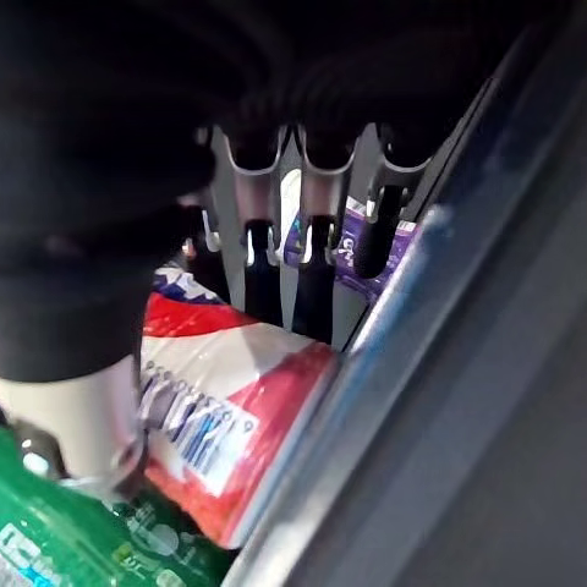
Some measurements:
Grasp planning: width of the white barcode label near (x=209, y=431)?
2.2cm
